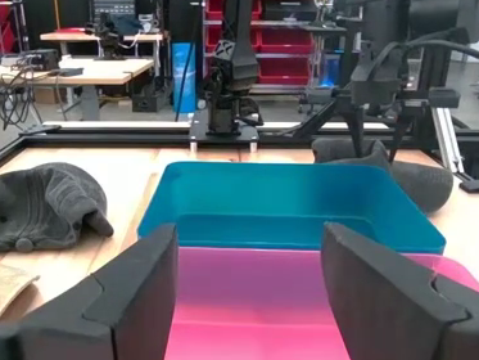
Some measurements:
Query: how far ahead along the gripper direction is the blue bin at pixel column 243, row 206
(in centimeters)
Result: 38 cm
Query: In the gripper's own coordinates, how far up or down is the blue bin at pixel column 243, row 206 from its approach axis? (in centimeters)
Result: down 16 cm
